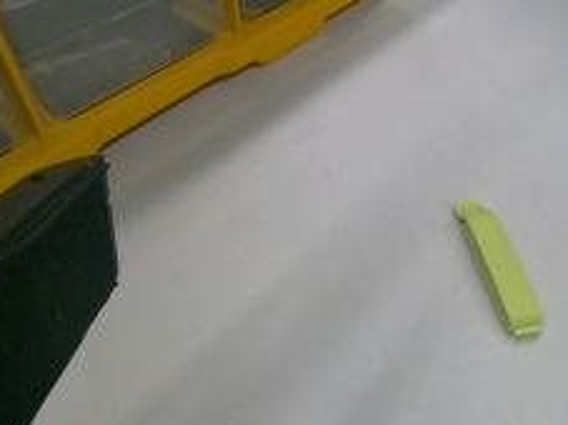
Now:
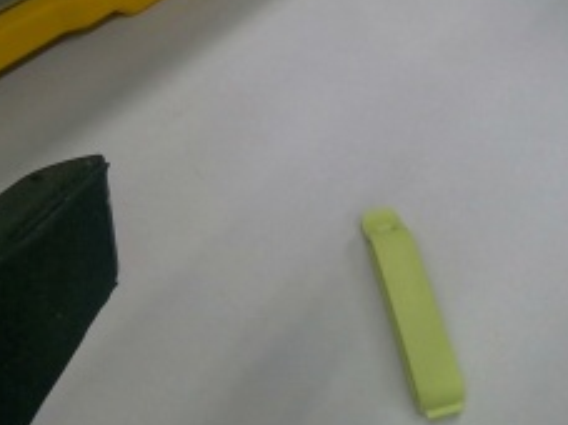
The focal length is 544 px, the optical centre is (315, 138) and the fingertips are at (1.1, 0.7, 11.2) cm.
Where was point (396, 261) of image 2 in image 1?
[484, 231]
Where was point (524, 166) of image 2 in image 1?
out of view
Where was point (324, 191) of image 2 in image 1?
[424, 188]
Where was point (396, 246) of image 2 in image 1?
[483, 222]
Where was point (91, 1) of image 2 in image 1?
[238, 53]
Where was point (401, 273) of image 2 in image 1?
[490, 238]
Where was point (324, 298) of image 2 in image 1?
[430, 259]
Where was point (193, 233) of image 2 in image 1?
[327, 215]
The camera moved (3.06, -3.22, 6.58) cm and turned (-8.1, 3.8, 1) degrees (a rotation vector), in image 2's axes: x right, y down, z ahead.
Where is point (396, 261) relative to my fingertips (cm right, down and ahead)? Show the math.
In image 1: (484, 231)
Lens distortion: small
Corrected for the turn = (484, 231) rotated by (8.1, -3.8, -1) degrees = (444, 150)
Shift in y = 150 - 261 = -111 px
Pixels from centre = 150 - 138 = 12 px
Depth = (focal length × move down - pixels from centre × move ahead) / shift = (544 × (-3.22) - 12 × 6.58) / (-111) = (-1751.68 - 78.96) / (-111) = -1830.64 / (-111) = 16.5 cm
Right of the camera = (x - centre x) × depth / focal length = (396 - 315) × 16.5 / 544 = 2.5 cm
Down from the camera = (y - centre y) × depth / focal length = (261 - 138) × 16.5 / 544 = 3.7 cm
Offset = (right, down, depth) - fingertips = (2.5, 3.7, 16.5) - (1.1, 0.7, 11.2) = (1.4, 3.0, 5.3) cm
Would closing now pinch that exact spot? no
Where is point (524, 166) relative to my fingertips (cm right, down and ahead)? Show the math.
In image 1: out of view, so can't triangulate
Depth by eye ≈ 20.2 cm
Right of the camera = (x - centre x) × depth / focal length = (524 - 315) × 20.2 / 544 = 7.8 cm
Down from the camera = (y - centre y) × depth / focal length = (166 - 138) × 20.2 / 544 = 1.0 cm
Offset = (right, down, depth) - fingertips = (7.8, 1.0, 20.2) - (1.1, 0.7, 11.2) = (6.7, 0.3, 9.0) cm
Would closing now pinch that exact spot? no
